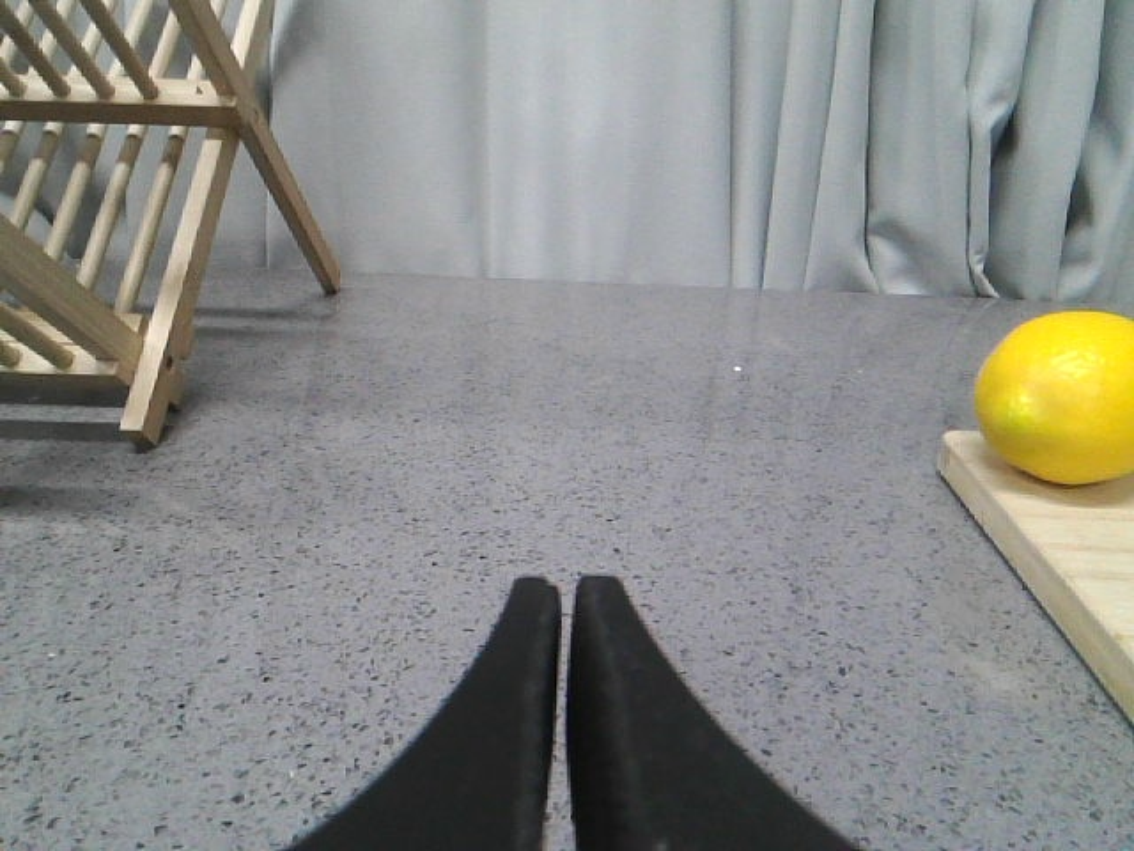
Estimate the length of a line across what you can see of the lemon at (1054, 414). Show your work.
True span ≈ 6.5 cm
Edge pixels: (1054, 312), (1054, 481)
Apparent span = 481 - 312 = 169 px
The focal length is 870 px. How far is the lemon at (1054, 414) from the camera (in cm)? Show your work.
Distance = focal length * true span / apparent span = 870 * 6.5 / 169 = 33.5 cm
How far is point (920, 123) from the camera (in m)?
0.642
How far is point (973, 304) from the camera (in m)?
0.669
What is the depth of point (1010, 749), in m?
0.233
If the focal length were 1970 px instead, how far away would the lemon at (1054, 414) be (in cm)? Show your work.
Distance = focal length * true span / apparent span = 1970 * 6.5 / 169 = 75.8 cm
